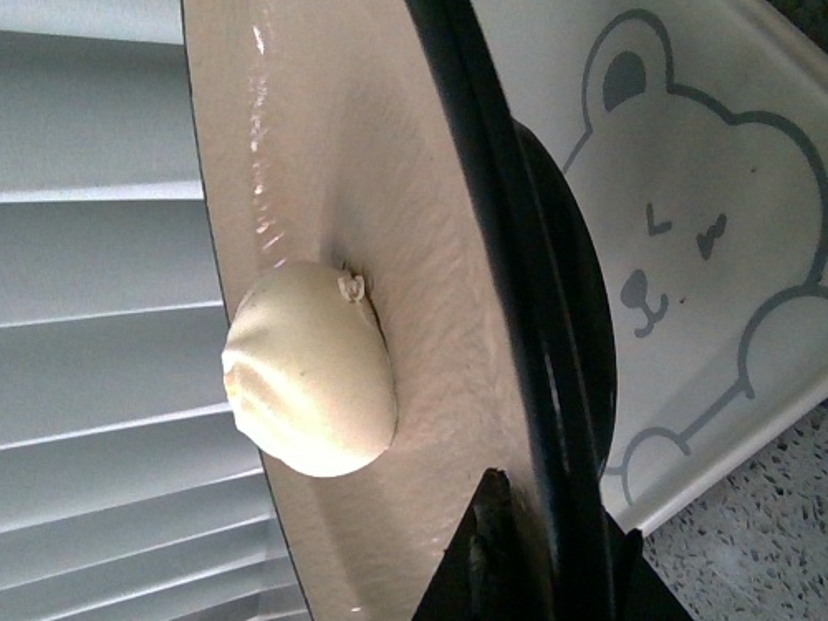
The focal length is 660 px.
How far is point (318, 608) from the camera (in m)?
0.23
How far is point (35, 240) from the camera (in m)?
0.45
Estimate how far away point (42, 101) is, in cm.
37.8
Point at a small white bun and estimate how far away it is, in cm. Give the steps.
Pixel: (303, 358)
Endpoints: (277, 269), (336, 476)
Size in pixels = sqrt((336 - 277)^2 + (476 - 269)^2) = 215 px
Physical size: about 5.4 cm
Distance = focal length * physical size / size in pixels = 660 * 5.4 / 215 = 16.6 cm
